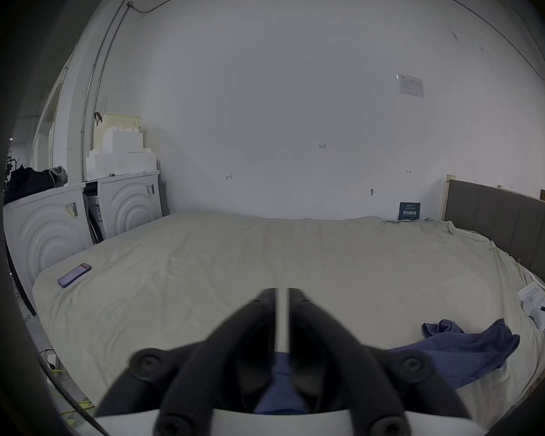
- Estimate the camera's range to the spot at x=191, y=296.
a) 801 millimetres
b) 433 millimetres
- b) 433 millimetres
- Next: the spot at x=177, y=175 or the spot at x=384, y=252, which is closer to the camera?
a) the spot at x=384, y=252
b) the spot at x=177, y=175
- a) the spot at x=384, y=252
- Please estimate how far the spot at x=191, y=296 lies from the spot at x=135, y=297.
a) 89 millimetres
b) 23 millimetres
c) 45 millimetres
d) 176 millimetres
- d) 176 millimetres
